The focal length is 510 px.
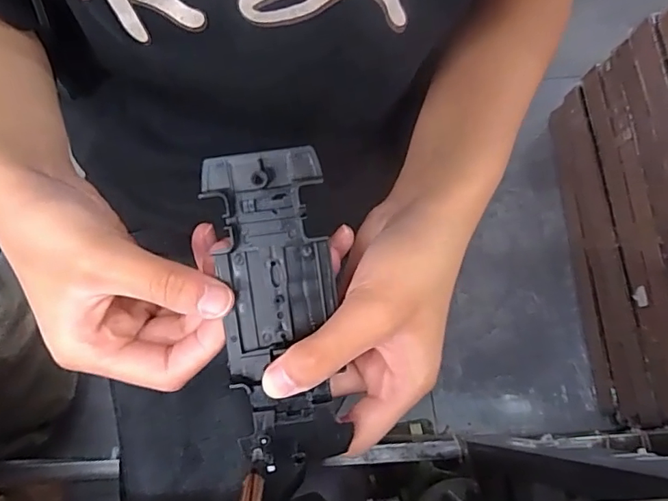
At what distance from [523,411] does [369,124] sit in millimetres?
993

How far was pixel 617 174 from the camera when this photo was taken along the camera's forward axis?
0.904 m

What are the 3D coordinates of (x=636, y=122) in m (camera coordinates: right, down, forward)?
(0.504, -0.212, 0.842)

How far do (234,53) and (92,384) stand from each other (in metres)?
0.850

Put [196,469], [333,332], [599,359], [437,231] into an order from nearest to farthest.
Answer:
[333,332] → [437,231] → [196,469] → [599,359]

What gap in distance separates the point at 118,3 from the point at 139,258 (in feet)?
0.458

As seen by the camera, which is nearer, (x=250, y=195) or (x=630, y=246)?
(x=250, y=195)

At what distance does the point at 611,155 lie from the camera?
91.8 cm

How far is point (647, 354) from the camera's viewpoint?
32.90 inches

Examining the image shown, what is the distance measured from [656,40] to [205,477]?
880 mm

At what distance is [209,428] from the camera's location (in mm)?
397

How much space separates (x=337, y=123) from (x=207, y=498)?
0.295 m

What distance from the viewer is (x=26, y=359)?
0.807 meters

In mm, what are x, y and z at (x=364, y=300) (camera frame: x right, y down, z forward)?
(12, 19, 195)

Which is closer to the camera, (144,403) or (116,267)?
(116,267)

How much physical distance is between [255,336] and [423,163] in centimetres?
11.5

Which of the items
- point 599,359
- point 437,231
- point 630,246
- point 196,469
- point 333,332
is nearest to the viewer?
point 333,332

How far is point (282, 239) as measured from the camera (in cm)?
20.5

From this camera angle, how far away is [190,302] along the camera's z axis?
19.8 cm

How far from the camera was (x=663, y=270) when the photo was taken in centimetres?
79.3

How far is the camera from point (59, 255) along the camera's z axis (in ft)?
0.643

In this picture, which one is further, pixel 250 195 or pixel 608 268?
pixel 608 268

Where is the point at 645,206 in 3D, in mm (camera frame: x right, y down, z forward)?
(510, -72, 829)
